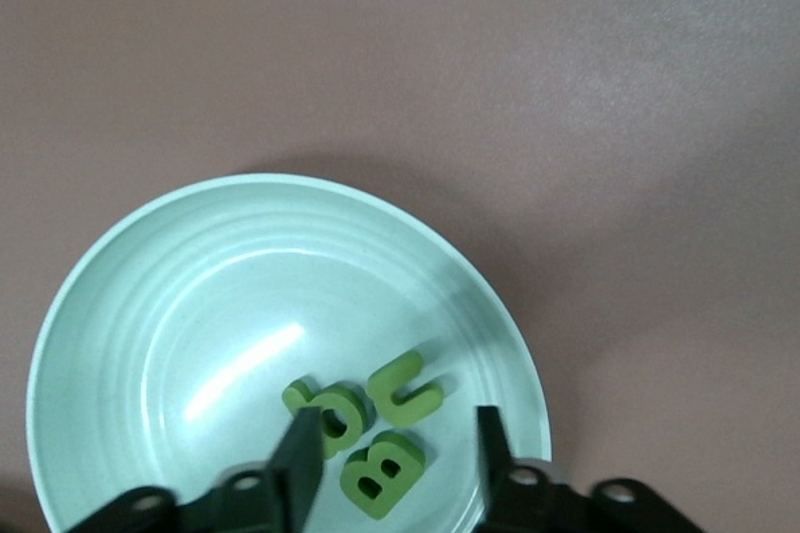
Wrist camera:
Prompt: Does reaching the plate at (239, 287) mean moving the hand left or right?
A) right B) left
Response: B)

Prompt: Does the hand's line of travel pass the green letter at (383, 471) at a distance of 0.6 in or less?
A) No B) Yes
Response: A)

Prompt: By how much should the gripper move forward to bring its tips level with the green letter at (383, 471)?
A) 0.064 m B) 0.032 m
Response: B)

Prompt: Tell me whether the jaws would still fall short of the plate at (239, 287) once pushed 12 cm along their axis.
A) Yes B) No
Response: B)

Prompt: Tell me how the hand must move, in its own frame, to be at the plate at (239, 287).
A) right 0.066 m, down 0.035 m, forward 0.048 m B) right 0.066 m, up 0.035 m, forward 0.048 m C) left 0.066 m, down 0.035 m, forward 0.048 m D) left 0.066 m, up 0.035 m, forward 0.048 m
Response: D)

